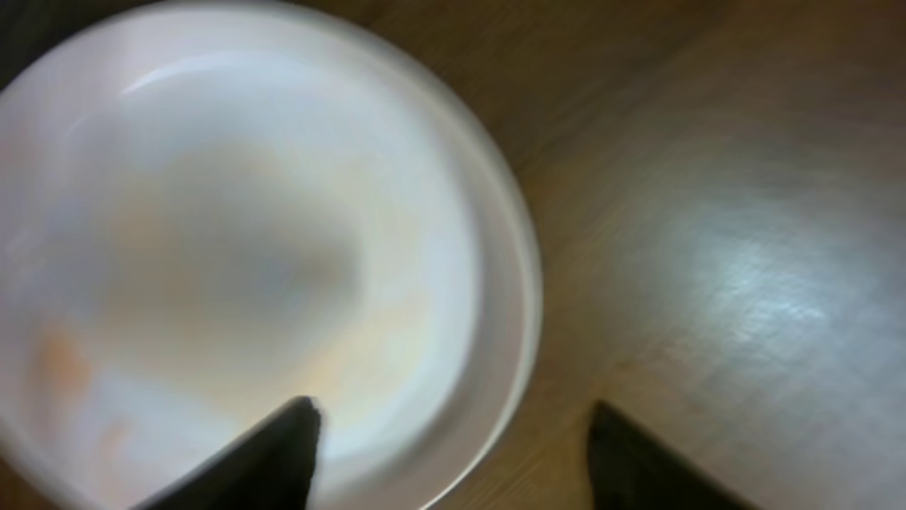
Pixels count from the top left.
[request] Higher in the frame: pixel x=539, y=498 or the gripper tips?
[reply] the gripper tips
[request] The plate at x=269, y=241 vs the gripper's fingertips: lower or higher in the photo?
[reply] higher
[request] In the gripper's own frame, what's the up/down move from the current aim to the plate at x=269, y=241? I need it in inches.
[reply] up by 0.3 inches
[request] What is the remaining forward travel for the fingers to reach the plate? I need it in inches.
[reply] about 3.1 inches
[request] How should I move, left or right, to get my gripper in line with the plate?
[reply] left
